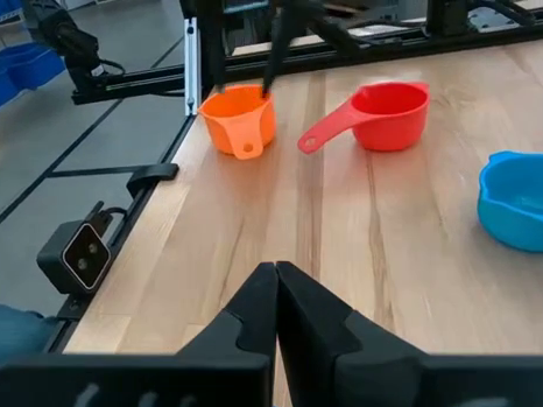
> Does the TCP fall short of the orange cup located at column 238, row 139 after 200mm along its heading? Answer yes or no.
Yes
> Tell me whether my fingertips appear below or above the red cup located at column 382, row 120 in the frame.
Below
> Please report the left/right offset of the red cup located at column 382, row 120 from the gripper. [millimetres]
125mm to the right
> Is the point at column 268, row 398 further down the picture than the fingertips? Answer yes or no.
Yes
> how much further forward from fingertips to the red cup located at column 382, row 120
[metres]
~0.260m
